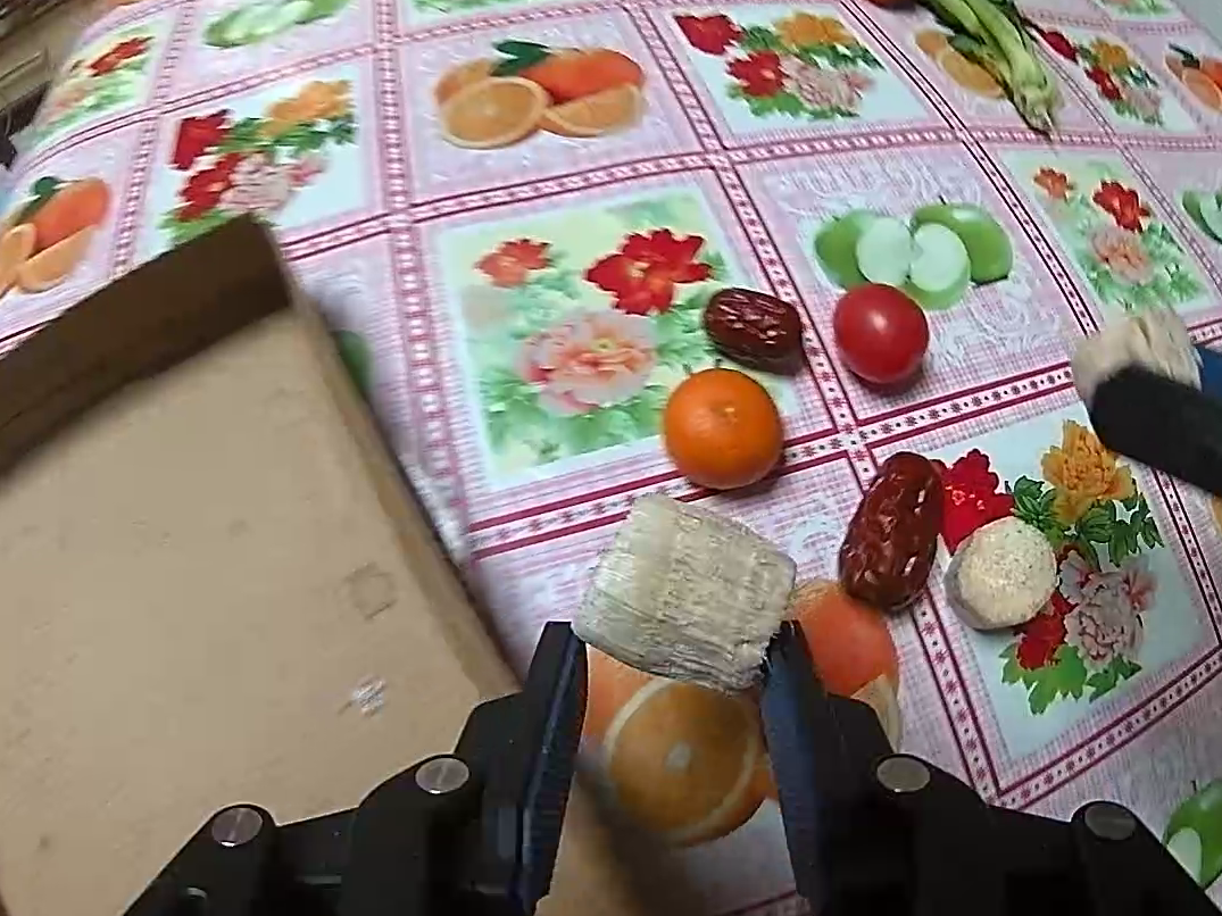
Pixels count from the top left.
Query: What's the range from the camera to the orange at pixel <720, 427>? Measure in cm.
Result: Around 18.7 centimetres.
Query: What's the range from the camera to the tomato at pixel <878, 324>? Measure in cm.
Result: Around 20.4 centimetres.
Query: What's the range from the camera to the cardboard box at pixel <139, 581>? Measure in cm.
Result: Around 16.5 centimetres.
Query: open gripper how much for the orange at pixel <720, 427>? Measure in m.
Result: Roughly 0.033 metres.
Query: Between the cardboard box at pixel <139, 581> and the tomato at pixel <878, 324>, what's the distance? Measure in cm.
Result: Best guess: 24.0 centimetres.
